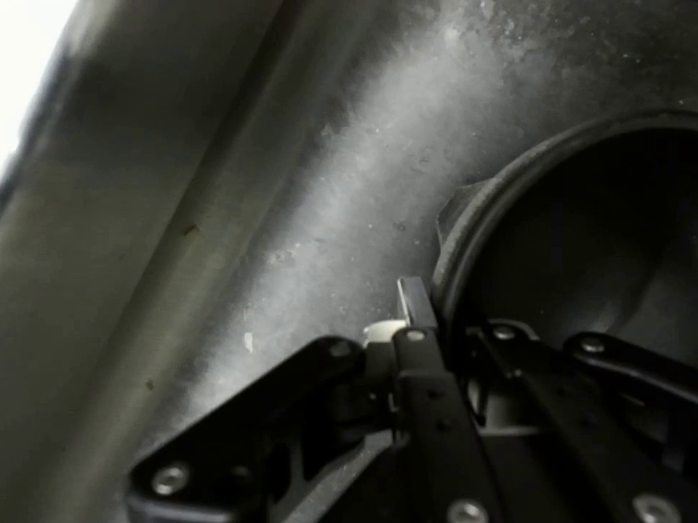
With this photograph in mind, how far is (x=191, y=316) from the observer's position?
0.215 metres

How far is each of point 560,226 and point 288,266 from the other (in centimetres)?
10.1

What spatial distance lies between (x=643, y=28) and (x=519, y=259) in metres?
0.098

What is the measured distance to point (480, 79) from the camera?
0.200 metres

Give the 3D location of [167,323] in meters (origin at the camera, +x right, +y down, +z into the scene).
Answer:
(-0.073, 0.025, 0.213)

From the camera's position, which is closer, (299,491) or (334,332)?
(299,491)

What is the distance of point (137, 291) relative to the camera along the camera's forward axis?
0.199 m

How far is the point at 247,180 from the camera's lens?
0.205 m

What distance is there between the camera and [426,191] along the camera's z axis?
0.207 meters

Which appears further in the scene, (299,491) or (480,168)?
(480,168)

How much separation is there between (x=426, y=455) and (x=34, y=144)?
0.316 ft

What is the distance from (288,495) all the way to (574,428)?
0.054m

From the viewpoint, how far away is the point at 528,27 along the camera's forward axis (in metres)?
0.197

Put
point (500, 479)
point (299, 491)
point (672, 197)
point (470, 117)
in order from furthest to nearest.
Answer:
1. point (470, 117)
2. point (672, 197)
3. point (299, 491)
4. point (500, 479)

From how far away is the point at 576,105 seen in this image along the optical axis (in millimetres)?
202

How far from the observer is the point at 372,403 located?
4.87 inches

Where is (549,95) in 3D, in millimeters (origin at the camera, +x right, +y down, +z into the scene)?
(74, -62, 201)

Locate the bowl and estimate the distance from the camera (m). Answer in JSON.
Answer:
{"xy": [628, 232], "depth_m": 0.182}
